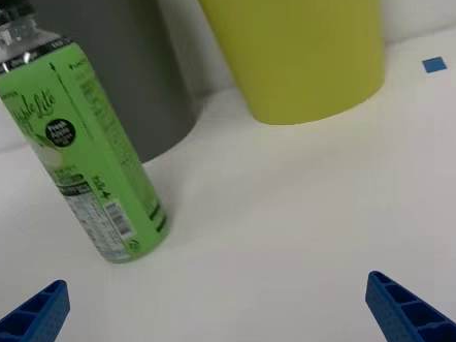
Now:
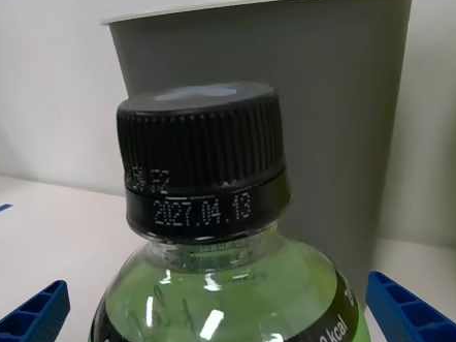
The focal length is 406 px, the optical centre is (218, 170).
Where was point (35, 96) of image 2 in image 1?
out of view
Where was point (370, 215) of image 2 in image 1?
[166, 67]
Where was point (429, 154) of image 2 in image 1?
[210, 28]
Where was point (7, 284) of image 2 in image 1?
out of view
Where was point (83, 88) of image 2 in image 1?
out of view
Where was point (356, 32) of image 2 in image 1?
out of view
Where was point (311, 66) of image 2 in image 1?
out of view
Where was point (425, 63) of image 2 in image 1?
out of view
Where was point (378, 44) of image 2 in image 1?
out of view
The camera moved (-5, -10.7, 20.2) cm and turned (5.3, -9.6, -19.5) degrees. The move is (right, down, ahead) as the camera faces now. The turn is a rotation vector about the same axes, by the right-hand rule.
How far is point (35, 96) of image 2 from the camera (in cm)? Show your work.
Match in image 1: out of view, so can't triangulate
Depth: about 60.0 cm
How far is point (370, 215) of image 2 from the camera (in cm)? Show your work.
Match in image 1: (166, 67)
Lens distortion: small
With the camera's turn undone = (166, 67) rotated by (-5.3, 9.6, 19.5) degrees = (264, 106)
Disparity in y = 106 - 215 = -109 px
Pixels from centre = 106 - 170 = -64 px
Depth = (focal length * move down - pixels from centre * move ahead) / disparity = (406 * (-10.7) - (-64) * 20.2) / (-109) = (-4344.2 - (-1292.8)) / (-109) = -3051.4 / (-109) = 28.0 cm
